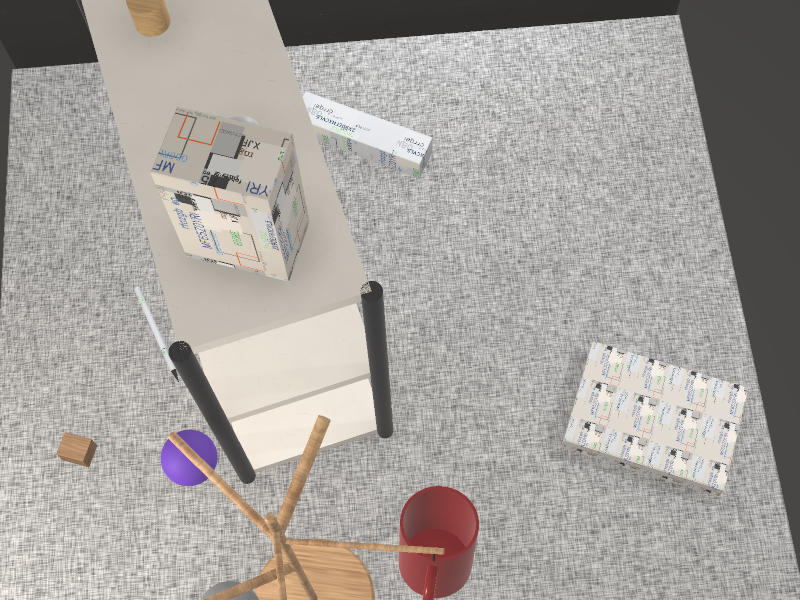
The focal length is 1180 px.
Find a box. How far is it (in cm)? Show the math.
Position in the image: (368, 135)
Opposite edges: (356, 154), (370, 115)
Apparent size = sqrt((370 - 356)**2 + (154 - 115)**2) = 41 px
Physical size ~ 5.5 cm
Depth = focal length * physical size / apparent size = 1180 * 5.5 / 41 = 158.3 cm
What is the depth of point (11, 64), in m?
2.455
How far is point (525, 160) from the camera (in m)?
1.605
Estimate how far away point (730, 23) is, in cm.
246.5
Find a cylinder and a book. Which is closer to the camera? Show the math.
Cylinder: pixel (149, 16), depth ~ 113.6 cm
Book: pixel (656, 419), depth ~ 142.7 cm
Compare the depths: 113.6 < 142.7
Closer: cylinder
